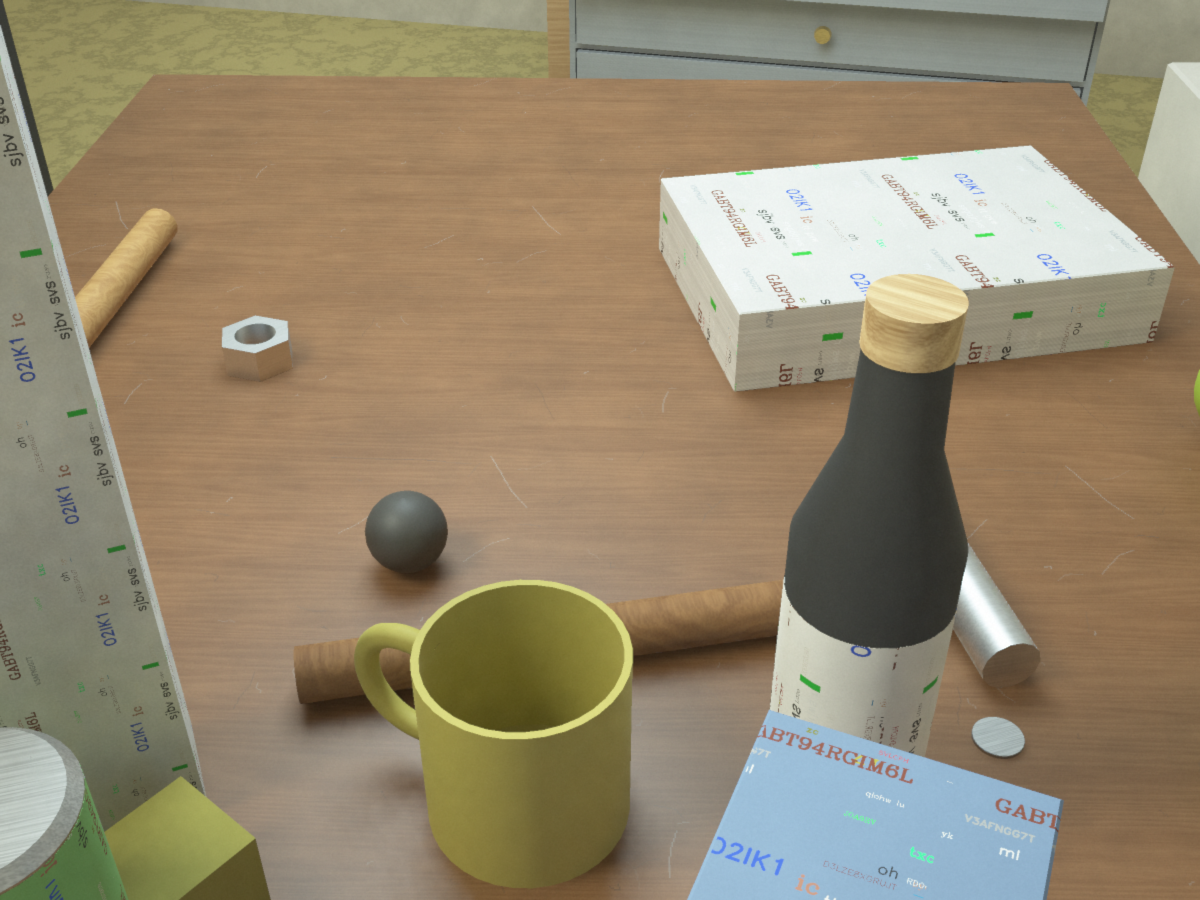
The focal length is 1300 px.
Q1. Tell me how far into the scene the coin at 998,737 sits, measured from the camera. Roughly is fine. Answer in a sentence.
A1. Along the camera's viewing axis, the coin at 998,737 is 548 millimeters out.

Q2. Which one is farther, camera-wise: the ball at 406,531 or the box at 873,220? Answer in a sentence.
A2. Depth comparison of the ball at 406,531 and the box at 873,220: the farther is the box.

Q3. What's the camera's distance to the bottle at 880,534? Roughly is fine. Answer in a sentence.
A3. The distance from the camera to the bottle at 880,534 comes out to 413 millimeters.

Q4. Going by depth from the camera, is point 578,672 the nearer one relative to point 1117,292?
A4. yes

Q5. distance between the box at 873,220 and the bottle at 880,534? Roughly is fine. Answer in a sentence.
A5. Going straight from the box at 873,220 to the bottle at 880,534 covers 456 millimeters.

Q6. Find the distance between point 932,149 and the camera. Roughly is fine. Answer in a sentence.
A6. The distance from the camera to point 932,149 is 1049 millimeters.

Q7. what depth is point 418,646 at
Roughly is fine. Answer in a sentence.
A7. In camera coordinates, point 418,646 has a depth of 478 millimeters.

